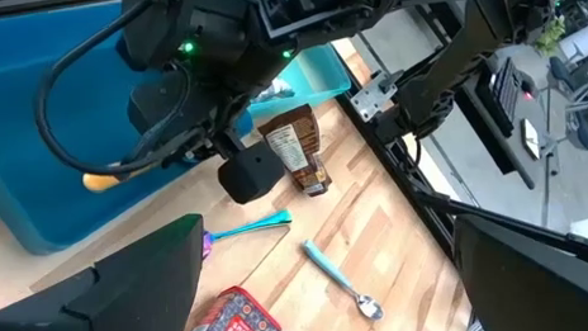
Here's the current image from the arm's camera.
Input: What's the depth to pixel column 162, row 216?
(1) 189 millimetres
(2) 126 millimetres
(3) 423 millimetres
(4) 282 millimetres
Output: (3)
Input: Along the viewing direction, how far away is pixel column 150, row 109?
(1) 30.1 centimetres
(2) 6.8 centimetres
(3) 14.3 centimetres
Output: (1)
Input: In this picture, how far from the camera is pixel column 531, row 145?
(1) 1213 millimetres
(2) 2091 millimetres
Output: (1)
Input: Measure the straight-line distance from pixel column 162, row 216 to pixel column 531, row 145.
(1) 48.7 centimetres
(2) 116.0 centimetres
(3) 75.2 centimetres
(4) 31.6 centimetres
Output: (2)
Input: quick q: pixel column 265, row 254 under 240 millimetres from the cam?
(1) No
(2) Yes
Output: (1)
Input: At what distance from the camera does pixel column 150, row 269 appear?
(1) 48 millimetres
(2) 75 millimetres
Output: (2)
